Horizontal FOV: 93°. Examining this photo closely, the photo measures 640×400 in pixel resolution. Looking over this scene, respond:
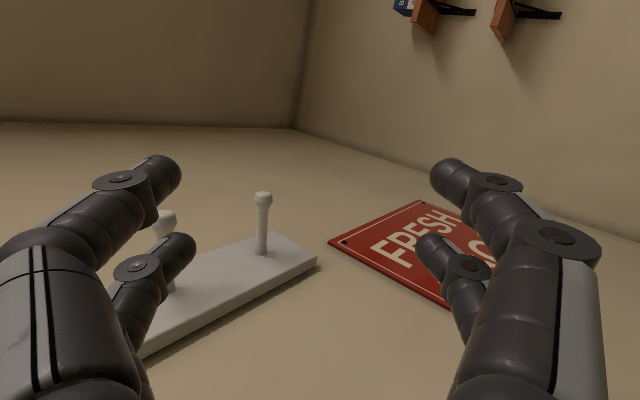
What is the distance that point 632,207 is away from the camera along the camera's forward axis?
87.2 cm

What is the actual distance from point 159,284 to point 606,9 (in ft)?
4.079

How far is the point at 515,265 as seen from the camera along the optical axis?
2.61 inches

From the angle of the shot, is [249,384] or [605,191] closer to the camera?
[249,384]

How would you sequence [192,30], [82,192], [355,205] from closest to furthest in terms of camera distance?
[82,192]
[355,205]
[192,30]

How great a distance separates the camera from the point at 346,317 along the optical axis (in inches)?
13.66

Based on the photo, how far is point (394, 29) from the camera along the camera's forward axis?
1.193 m

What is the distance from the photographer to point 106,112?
36.41 inches

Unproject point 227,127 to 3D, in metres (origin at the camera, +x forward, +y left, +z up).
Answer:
(1.278, 0.386, 0.302)

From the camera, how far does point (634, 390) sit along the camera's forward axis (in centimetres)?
33.0

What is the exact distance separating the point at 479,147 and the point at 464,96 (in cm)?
18.8

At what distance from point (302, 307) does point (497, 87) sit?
3.397ft

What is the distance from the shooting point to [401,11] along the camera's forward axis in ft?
3.453

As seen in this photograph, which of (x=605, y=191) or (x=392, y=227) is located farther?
(x=605, y=191)

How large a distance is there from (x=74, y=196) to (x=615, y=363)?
77.3 cm

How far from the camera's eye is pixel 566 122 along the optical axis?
0.929m

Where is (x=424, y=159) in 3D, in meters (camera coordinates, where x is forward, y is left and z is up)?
(1.205, -0.411, 0.159)

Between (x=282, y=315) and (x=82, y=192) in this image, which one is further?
(x=82, y=192)

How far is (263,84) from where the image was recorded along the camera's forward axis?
1.345 m

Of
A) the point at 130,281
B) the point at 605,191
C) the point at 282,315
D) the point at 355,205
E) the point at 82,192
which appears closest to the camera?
the point at 130,281

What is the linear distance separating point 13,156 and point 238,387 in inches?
25.69

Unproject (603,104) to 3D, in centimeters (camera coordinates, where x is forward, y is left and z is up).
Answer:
(87.4, -80.8, 27.2)

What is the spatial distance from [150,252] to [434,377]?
28.7 centimetres
